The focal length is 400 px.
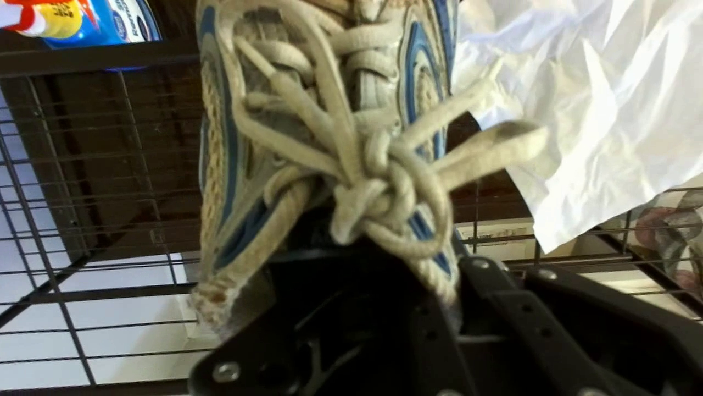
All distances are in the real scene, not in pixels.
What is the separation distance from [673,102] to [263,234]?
11.95 inches

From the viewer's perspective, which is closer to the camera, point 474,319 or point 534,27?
point 474,319

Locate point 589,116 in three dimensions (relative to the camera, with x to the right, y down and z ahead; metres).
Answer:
(0.157, -0.056, 0.270)

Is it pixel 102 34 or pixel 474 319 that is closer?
pixel 474 319

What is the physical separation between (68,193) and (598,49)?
0.717m

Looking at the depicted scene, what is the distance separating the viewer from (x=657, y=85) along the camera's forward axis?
0.269 metres

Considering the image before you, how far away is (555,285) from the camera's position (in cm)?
11.8

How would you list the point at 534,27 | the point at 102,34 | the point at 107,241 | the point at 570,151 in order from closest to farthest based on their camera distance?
the point at 534,27
the point at 570,151
the point at 102,34
the point at 107,241

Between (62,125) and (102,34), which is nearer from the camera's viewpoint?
(102,34)

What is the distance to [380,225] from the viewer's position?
0.095 metres

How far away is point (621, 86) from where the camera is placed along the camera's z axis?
26.9 cm

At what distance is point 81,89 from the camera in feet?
1.902

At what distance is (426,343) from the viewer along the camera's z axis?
8.5 centimetres

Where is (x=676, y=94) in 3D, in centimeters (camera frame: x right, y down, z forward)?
(21.7, -7.1, 27.1)

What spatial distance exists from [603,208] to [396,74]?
0.267 meters

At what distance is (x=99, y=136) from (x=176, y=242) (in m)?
0.198

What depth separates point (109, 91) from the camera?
57.6 cm

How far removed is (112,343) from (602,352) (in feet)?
4.439

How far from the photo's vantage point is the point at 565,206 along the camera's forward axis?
0.298m

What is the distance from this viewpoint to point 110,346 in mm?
1151

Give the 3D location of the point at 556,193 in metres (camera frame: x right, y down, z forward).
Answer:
(0.145, -0.005, 0.288)

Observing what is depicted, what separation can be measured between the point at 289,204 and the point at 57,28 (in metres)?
0.435

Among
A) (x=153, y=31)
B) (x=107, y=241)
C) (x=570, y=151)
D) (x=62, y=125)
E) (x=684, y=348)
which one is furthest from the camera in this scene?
(x=107, y=241)
